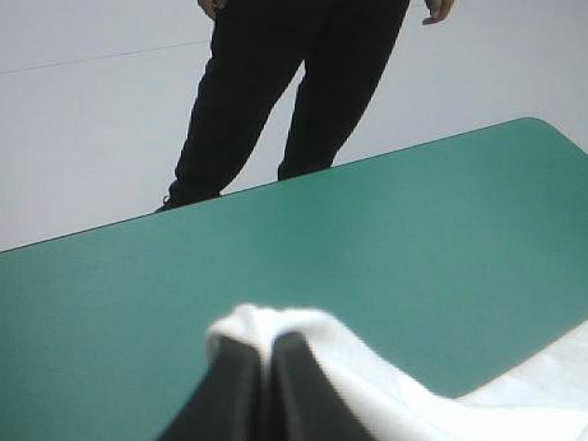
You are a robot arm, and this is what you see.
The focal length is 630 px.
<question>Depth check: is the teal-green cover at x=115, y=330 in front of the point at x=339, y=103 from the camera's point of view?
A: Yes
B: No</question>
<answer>A</answer>
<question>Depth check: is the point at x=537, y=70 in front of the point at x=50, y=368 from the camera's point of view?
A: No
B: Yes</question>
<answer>A</answer>
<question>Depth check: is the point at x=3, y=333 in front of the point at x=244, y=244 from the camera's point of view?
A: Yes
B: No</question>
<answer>A</answer>
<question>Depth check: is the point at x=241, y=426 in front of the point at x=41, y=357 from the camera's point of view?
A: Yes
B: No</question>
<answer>A</answer>
